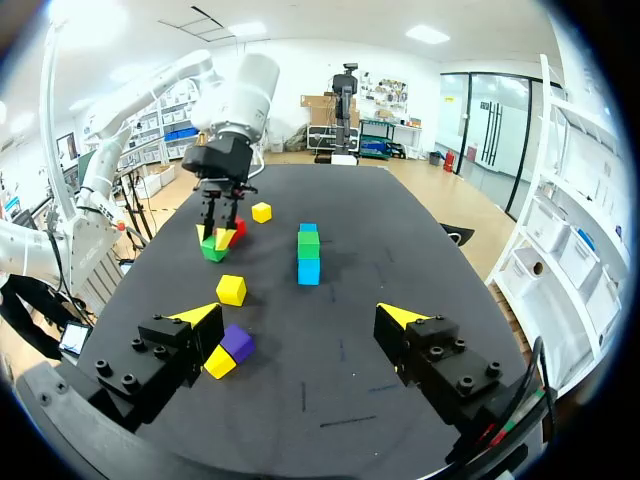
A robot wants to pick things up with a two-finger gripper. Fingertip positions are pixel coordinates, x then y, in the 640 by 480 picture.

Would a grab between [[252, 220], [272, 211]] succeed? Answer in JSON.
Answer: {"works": true}

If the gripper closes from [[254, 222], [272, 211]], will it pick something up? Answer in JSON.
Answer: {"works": true}

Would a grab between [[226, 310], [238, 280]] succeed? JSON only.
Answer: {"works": true}

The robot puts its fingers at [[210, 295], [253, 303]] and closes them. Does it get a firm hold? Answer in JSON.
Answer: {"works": true}

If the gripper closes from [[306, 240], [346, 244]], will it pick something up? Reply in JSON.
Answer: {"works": false, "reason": "misses"}

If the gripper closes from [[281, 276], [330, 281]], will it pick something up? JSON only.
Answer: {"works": false, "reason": "misses"}

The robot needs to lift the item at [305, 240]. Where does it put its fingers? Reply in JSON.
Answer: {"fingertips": [[291, 258], [326, 259]]}

